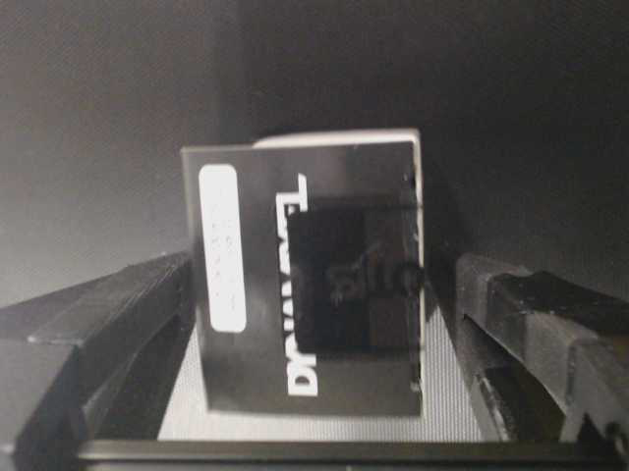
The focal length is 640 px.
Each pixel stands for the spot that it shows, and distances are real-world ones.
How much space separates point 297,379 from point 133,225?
0.08 meters

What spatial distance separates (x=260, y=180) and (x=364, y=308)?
0.03 meters

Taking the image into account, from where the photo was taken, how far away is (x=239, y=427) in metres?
0.20

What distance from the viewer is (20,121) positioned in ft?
0.62

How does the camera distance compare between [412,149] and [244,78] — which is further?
[244,78]

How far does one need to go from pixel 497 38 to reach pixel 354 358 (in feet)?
0.31

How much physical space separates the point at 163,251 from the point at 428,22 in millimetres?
98

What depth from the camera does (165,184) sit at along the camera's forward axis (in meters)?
0.19

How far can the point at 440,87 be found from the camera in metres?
0.17

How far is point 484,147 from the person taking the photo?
0.565 ft

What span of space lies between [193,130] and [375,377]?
0.300ft

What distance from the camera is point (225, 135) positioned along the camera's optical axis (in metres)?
0.18

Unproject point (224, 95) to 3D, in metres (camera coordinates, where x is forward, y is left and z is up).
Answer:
(0.179, 0.024, 0.042)

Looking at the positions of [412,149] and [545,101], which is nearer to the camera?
[412,149]

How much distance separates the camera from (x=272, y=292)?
0.430 feet

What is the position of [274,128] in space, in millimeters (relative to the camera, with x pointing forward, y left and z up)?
(179, 10, 33)

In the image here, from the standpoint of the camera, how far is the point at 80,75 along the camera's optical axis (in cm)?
18.4

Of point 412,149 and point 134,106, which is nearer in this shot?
point 412,149

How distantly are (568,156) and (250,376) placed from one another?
0.335 ft

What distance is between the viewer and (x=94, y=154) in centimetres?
18.7

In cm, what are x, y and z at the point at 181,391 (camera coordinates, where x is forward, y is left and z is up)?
(19.7, 4.0, -4.5)
